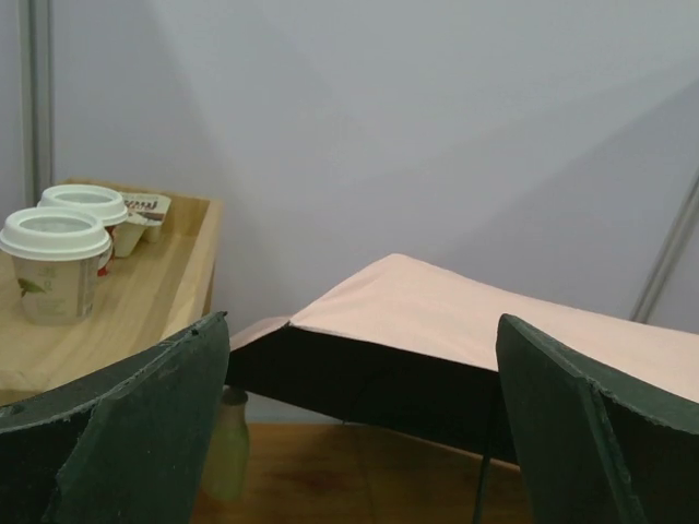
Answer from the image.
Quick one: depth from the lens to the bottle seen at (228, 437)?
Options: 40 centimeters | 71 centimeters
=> 71 centimeters
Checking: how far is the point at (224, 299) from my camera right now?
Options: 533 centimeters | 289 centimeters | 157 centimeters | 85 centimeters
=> 85 centimeters
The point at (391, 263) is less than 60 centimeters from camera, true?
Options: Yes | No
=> Yes
